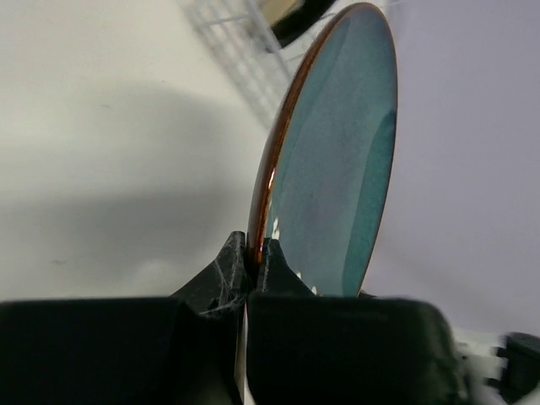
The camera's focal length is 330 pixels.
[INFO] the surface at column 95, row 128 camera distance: 12.8 inches
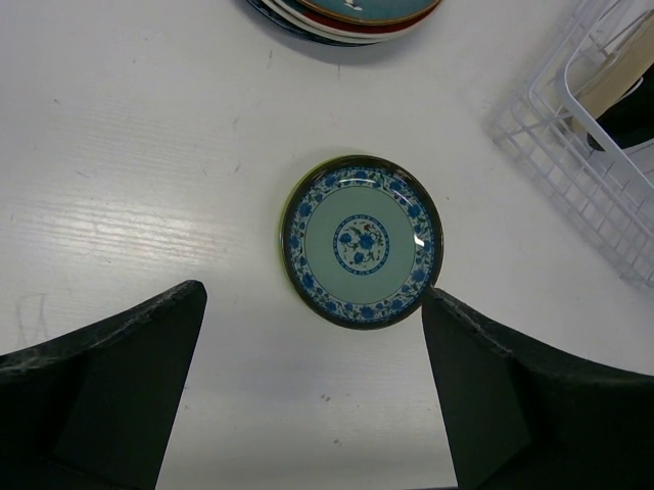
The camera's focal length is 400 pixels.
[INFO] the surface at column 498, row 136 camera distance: 16.6 inches
